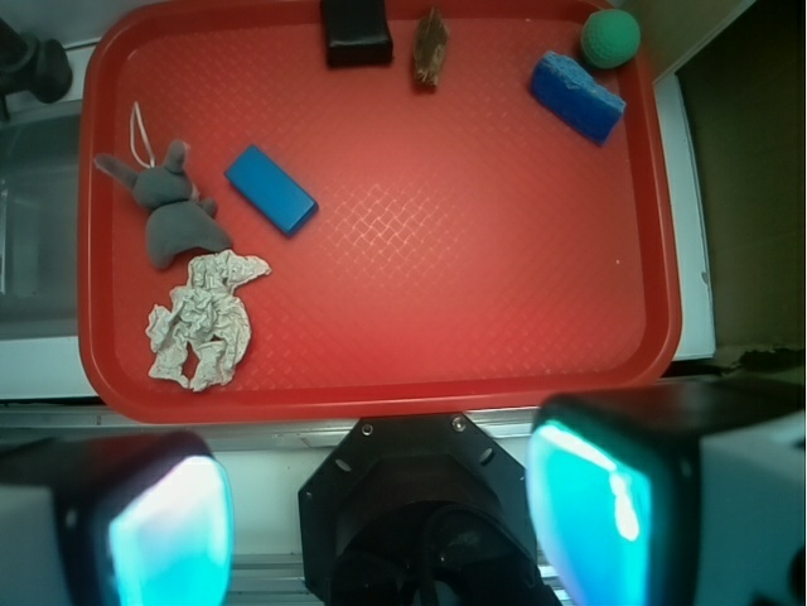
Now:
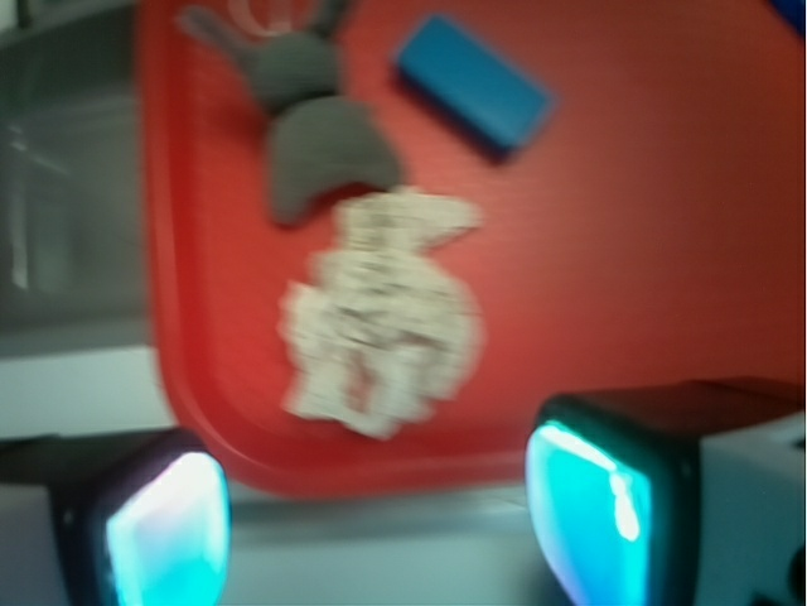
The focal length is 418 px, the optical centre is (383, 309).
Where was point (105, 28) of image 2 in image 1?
[61, 132]
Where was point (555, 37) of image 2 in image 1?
[328, 159]
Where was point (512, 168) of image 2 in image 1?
[293, 241]
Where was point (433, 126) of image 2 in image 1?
[248, 213]
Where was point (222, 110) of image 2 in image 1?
[128, 196]
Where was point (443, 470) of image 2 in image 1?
[233, 413]
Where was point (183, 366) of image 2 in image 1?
[95, 348]
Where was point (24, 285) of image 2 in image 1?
[3, 291]
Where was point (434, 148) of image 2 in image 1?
[248, 227]
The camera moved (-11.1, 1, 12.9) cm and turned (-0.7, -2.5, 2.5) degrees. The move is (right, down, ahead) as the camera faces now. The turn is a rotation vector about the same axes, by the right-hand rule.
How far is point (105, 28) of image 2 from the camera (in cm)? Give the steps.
Match in image 1: (61, 132)
Lens distortion: too large to triangulate
Estimated depth ≈ 20.2 cm
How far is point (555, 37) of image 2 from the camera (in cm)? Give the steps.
Match in image 1: (328, 159)
Lens distortion: too large to triangulate
Estimated depth ≈ 18.1 cm
